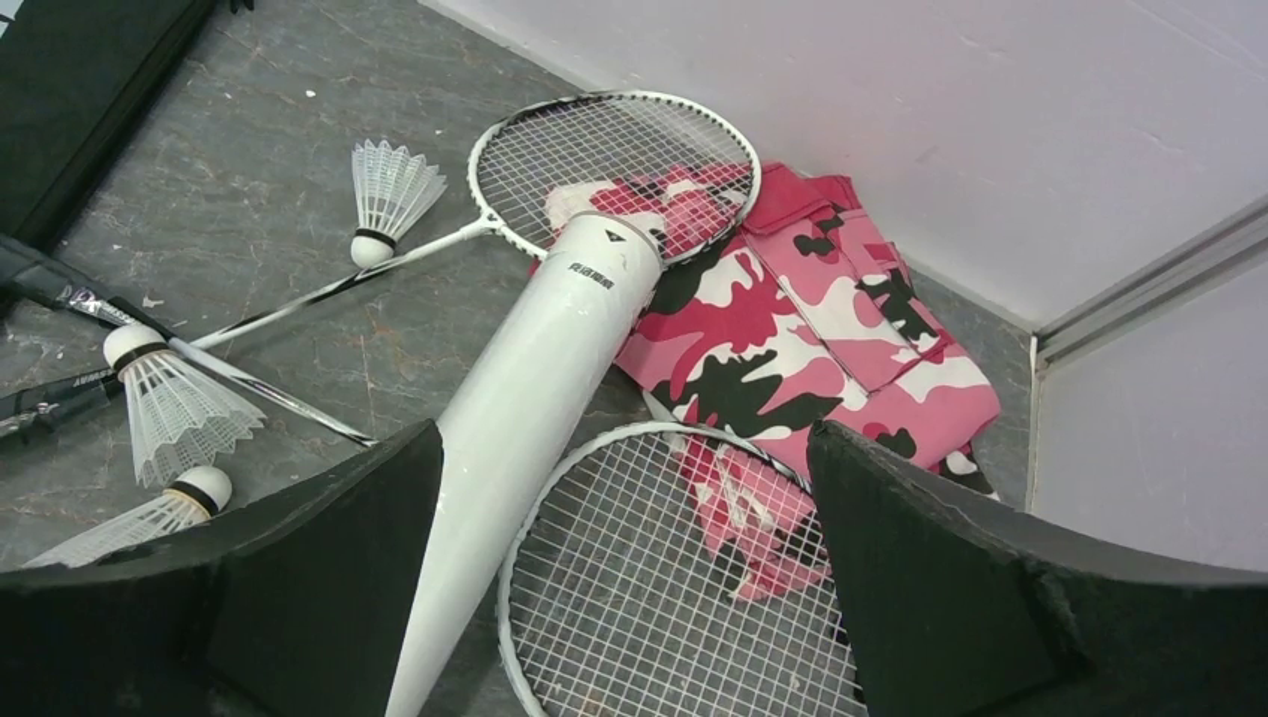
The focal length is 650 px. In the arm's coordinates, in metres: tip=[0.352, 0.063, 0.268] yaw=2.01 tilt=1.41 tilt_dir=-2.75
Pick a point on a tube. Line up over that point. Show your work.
Tube: at (524, 432)
Spot straight below the gripper: (504, 604)
Error right in the picture ≈ -0.005 m, ignoring height (the point only appears right of the landing spot because of the viewpoint)
Error up in the picture ≈ 0.071 m
Picture right, in the arm's axes = (cos(yaw), sin(yaw)) = (cos(2.01), sin(2.01)) = (-0.425, 0.905)
Picture up, in the arm's axes = (-sin(yaw), cos(yaw)) = (-0.905, -0.425)
Move = error right · picture right + error up · picture up = -0.005 · (-0.425, 0.905) + 0.071 · (-0.905, -0.425) = (-0.062, -0.035) m
Goal = tip + move = (0.352, 0.063) + (-0.062, -0.035) = (0.290, 0.028) m
Distance to move = √((-0.062)² + (-0.035)²) = 0.071 m
Lined up to begin with (within 0.02 m)? 0.071 ≥ 0.02, so no
